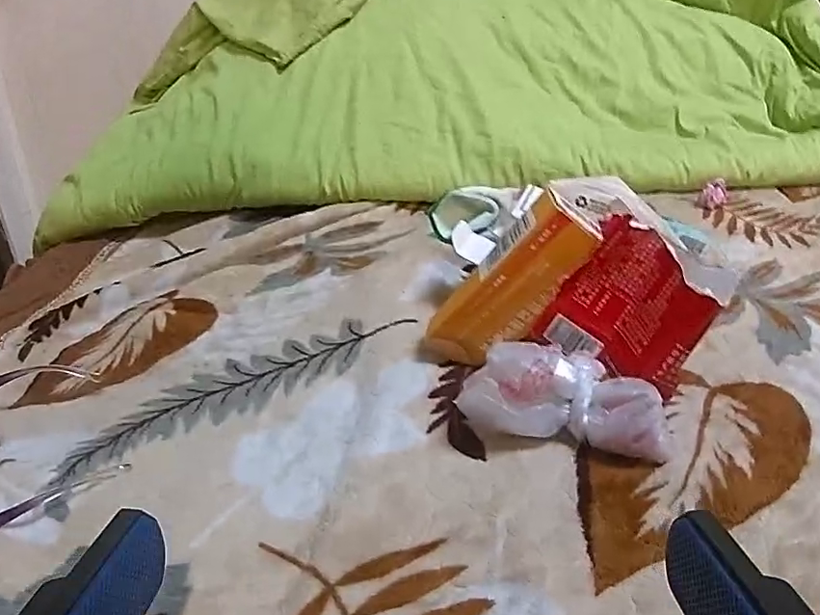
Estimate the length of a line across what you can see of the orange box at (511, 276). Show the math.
Actual size ≈ 14.4 cm
Edges: (428, 347), (623, 182)
Apparent size = √((623 − 428)² + (347 − 182)²) = 255 px
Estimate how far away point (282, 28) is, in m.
0.635
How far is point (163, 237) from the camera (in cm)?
61.1
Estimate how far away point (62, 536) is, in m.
0.234
